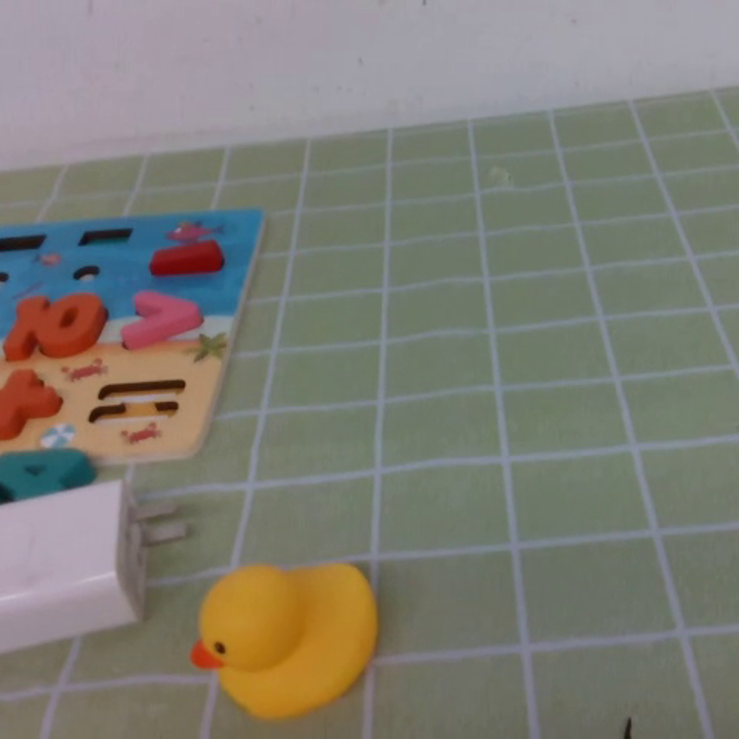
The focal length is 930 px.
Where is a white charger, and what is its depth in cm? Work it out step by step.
Pixel: (57, 568)
Edge pixels: (65, 491), (95, 631)
Size in pixels = √((95 - 65)² + (631 - 491)²) = 143 px
Actual size ≈ 4.4 cm
Distance = focal length · actual size / size in pixels = 930 · 4.4 / 143 = 28.6 cm
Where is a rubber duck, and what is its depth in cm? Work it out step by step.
Pixel: (288, 635)
Edge pixels: (197, 643), (374, 640)
Size in pixels = √((374 - 197)² + (643 - 640)²) = 177 px
Actual size ≈ 4.6 cm
Distance = focal length · actual size / size in pixels = 930 · 4.6 / 177 = 24.2 cm
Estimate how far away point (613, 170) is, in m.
0.437
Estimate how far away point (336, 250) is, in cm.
40.8
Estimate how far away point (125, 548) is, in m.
0.277
